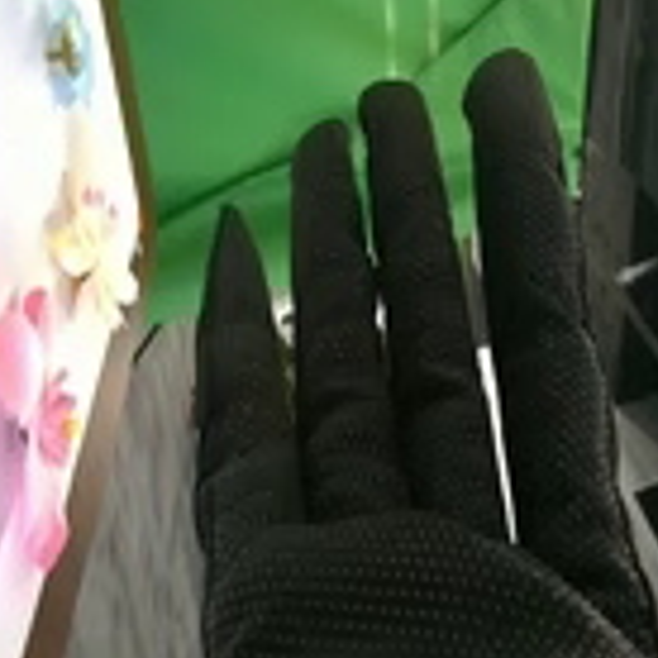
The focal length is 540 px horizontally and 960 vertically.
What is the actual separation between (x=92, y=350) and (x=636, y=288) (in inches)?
105.04

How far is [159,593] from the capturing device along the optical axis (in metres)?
2.309

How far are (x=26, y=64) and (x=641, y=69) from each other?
2.470m

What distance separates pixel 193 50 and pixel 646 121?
191.4 cm

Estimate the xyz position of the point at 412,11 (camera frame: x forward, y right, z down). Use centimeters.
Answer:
(131.7, 21.0, -44.3)

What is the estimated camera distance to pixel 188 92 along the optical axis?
1.349 m

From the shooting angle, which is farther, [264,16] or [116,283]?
[264,16]

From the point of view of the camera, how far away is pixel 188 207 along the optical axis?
4.863 ft

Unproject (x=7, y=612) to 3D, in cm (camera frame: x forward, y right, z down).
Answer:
(26.6, -14.7, 7.4)

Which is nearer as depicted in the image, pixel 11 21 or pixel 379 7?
pixel 11 21

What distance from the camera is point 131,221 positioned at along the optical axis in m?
0.482

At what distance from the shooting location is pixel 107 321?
0.365 meters

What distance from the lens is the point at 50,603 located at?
0.997 feet

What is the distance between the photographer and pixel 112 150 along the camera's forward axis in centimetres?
44.9

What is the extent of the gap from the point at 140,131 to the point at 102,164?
0.387 feet

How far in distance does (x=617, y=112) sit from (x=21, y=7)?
2586 mm

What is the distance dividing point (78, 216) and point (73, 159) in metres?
0.037

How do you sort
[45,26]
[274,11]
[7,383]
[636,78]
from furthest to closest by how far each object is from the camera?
[636,78] → [274,11] → [45,26] → [7,383]

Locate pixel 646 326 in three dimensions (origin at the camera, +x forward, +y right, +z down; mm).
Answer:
(2446, 1539, -6)

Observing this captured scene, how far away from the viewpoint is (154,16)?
4.190 feet

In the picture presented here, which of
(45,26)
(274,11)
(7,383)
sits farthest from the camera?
(274,11)

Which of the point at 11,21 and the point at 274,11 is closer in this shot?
the point at 11,21

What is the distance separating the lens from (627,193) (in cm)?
245.3
